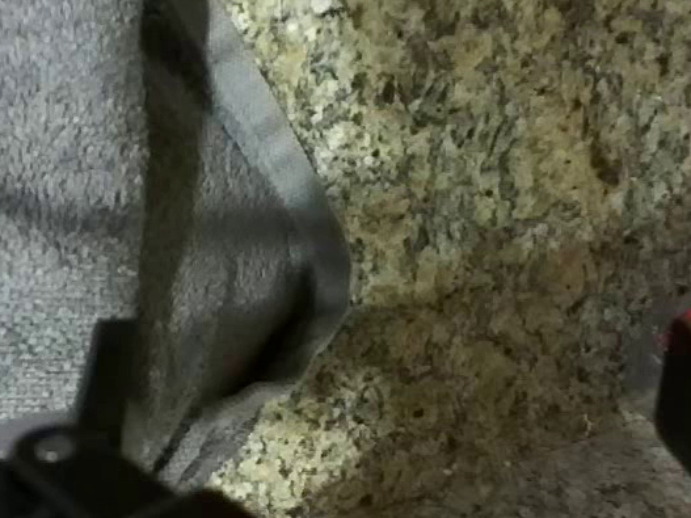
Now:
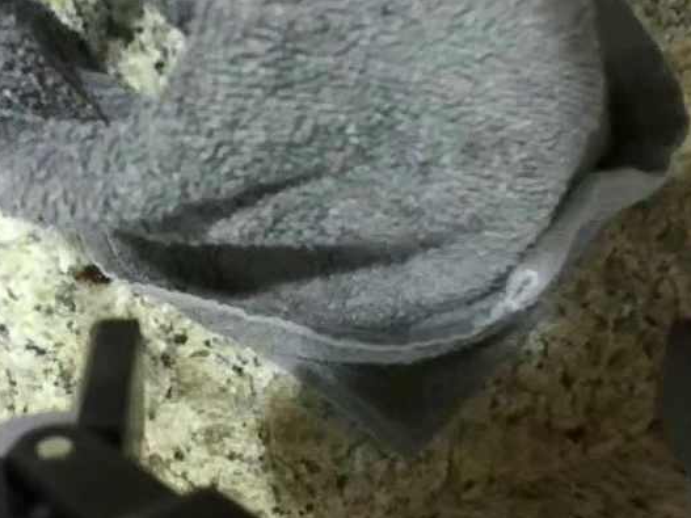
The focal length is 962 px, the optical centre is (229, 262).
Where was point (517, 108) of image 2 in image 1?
hidden
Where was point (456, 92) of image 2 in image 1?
hidden
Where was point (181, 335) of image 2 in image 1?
out of view
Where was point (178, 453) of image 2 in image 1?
out of view
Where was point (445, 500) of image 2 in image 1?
out of view
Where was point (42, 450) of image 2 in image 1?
on the gripper
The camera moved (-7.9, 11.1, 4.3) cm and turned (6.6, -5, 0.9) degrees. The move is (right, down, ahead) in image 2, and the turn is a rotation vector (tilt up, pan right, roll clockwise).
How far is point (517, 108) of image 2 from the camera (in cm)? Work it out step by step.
In image 1: hidden, so can't triangulate
Depth ~ 19.3 cm
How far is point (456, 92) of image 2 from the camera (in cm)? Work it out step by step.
In image 1: hidden, so can't triangulate
Depth ~ 18.9 cm
